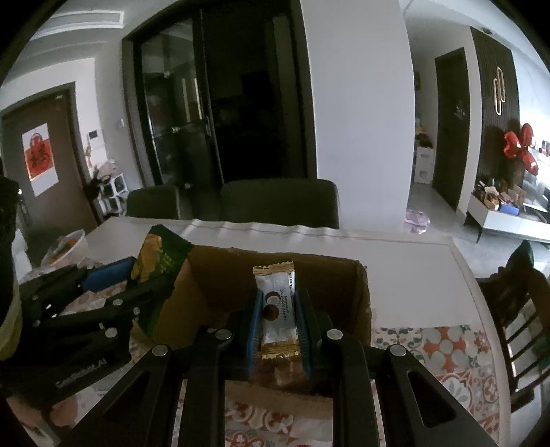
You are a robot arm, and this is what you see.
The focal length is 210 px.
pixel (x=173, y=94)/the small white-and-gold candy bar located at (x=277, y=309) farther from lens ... pixel (x=173, y=94)
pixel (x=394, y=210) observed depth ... 123cm
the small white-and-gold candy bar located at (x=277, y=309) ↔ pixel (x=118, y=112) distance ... 224cm
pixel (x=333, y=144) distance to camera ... 112cm
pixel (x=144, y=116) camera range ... 136cm
